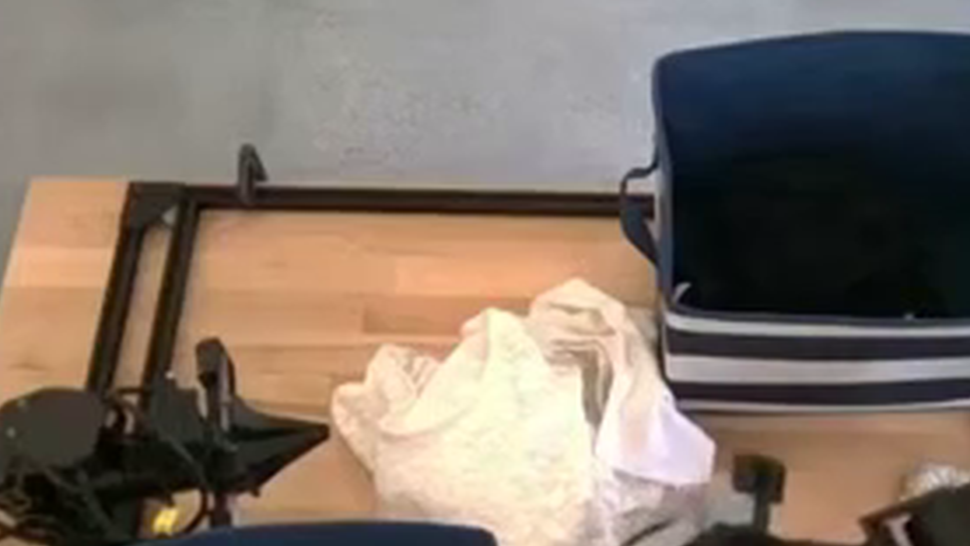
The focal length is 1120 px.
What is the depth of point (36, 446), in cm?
77.6
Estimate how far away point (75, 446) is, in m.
0.781
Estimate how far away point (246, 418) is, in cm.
87.1
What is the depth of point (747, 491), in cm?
83.6
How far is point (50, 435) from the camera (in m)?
0.779
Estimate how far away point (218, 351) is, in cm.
88.4
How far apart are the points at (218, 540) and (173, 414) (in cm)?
9.9
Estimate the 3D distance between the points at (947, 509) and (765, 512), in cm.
15.4
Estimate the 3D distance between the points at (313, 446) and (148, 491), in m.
0.128
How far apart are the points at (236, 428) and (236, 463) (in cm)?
2.9
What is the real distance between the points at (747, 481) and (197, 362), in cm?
44.0
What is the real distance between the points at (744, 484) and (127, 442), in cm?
47.2
